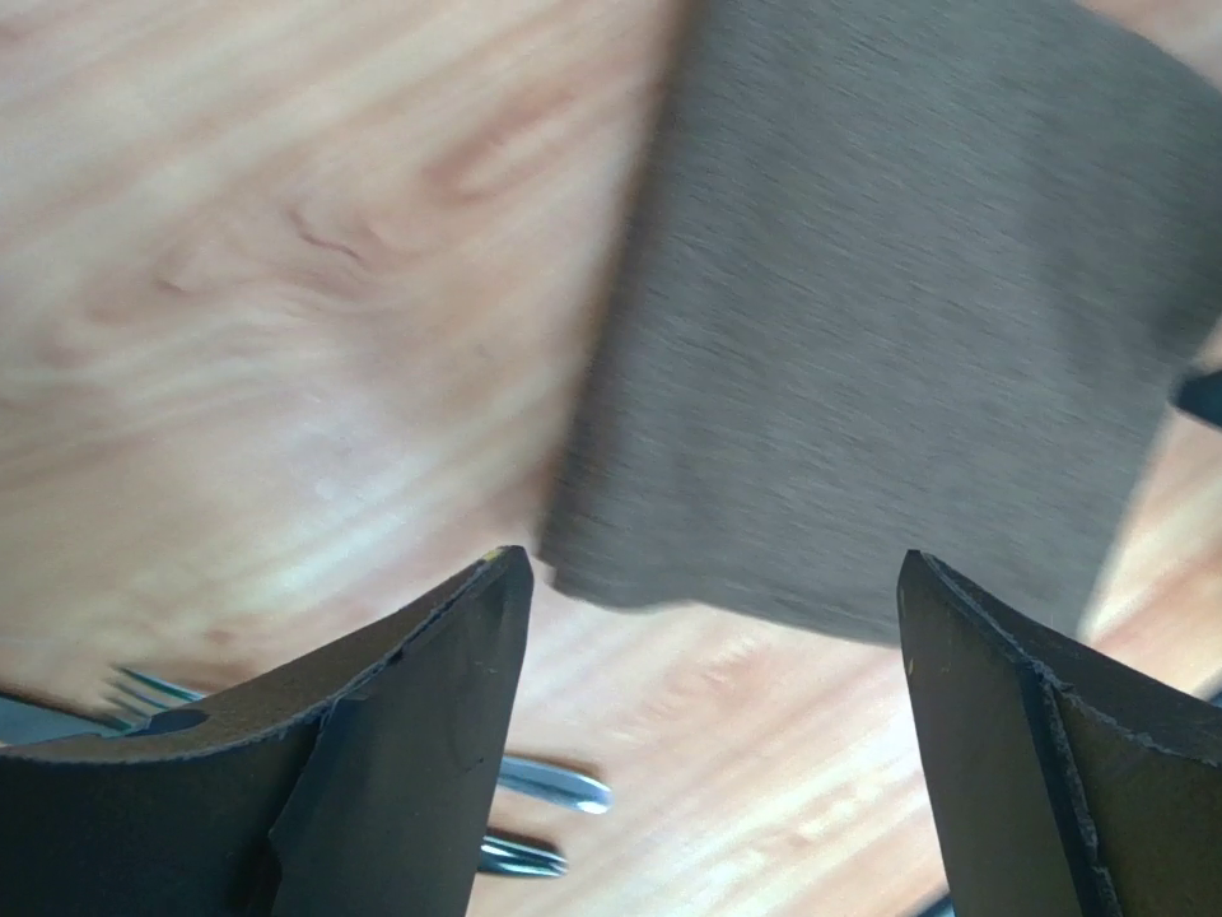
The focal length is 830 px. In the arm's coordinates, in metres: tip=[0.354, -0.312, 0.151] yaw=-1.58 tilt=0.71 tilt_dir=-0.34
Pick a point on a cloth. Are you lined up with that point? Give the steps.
Cloth: pixel (964, 199)
Spot straight below the gripper: (603, 439)
Error right in the image ≈ 0.130 m
Error up in the image ≈ 0.083 m
Image right, in the arm's axes = (cos(yaw), sin(yaw)) = (cos(-1.58), sin(-1.58)) = (-0.009, -1.000)
Image up, in the arm's axes = (-sin(yaw), cos(yaw)) = (1.000, -0.009)
Move = error right × image right + error up × image up = 0.130 × (-0.009, -1.000) + 0.083 × (1.000, -0.009) = (0.082, -0.131) m
Goal = tip + move = (0.354, -0.312) + (0.082, -0.131) = (0.436, -0.443) m
Distance to move = √(0.082² + (-0.131)²) = 0.155 m
Lined up (within 0.02 m)? 0.155 ≥ 0.02, so no
